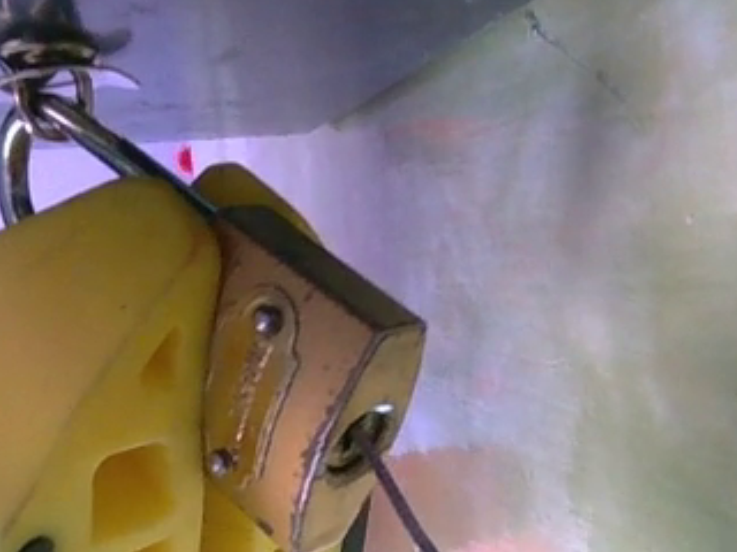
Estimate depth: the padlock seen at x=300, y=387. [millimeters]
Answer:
90 millimeters.
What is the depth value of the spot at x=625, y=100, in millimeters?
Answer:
99 millimeters.
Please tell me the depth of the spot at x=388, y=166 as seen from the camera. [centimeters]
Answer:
19.2 centimeters.
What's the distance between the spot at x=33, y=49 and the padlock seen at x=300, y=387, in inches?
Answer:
2.3 inches.
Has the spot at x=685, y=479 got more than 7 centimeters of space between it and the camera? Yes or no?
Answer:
Yes.
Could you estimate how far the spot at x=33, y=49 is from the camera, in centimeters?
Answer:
11.9 centimeters.
